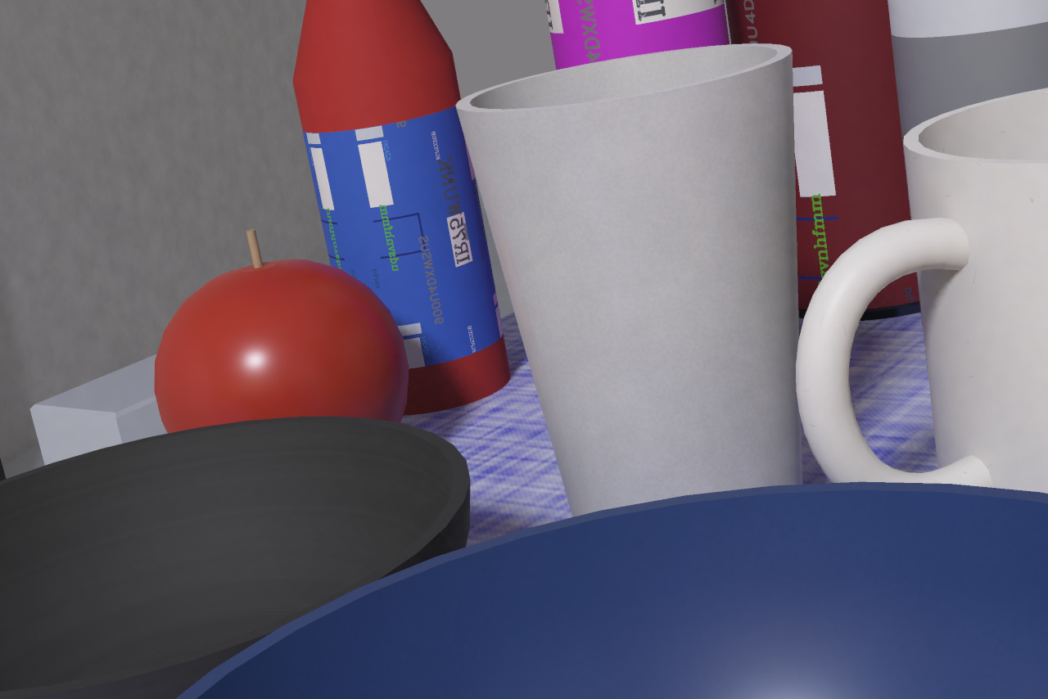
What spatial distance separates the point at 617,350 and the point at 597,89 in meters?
0.075

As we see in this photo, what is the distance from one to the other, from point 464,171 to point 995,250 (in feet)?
0.732

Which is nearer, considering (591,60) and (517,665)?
(517,665)

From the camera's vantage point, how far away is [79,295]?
4009mm

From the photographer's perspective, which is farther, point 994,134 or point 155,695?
point 994,134

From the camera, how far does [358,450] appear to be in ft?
1.147

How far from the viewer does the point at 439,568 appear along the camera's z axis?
230mm

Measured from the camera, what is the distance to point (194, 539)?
36.1 centimetres

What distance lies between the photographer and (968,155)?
356 millimetres

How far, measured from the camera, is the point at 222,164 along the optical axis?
4.684 meters

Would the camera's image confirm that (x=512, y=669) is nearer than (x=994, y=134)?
Yes

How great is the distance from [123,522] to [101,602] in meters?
0.018

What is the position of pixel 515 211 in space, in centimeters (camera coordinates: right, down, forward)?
(-0.2, -2.8, 32.7)

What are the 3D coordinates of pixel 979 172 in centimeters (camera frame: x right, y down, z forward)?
(8.4, -3.3, 29.9)

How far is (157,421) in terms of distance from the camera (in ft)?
5.106

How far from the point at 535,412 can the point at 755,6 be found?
143 millimetres

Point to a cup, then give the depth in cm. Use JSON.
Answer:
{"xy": [652, 265], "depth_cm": 31.8}

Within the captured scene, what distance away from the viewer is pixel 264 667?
0.212m
